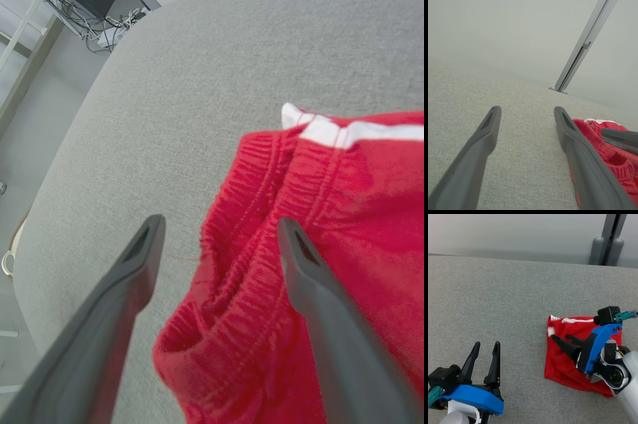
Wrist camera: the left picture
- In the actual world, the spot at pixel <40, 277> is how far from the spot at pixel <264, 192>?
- about 12.7 inches
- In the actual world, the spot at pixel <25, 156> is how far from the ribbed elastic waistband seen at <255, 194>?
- about 98.5 inches
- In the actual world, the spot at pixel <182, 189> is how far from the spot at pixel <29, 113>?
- about 110.7 inches
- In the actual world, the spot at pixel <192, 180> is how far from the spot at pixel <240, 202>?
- about 3.5 inches
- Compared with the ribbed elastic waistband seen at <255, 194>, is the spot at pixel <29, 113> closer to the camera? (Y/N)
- N
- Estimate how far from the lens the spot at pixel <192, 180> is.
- about 8.5 inches
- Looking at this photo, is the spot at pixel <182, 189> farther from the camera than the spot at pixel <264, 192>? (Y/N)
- Y
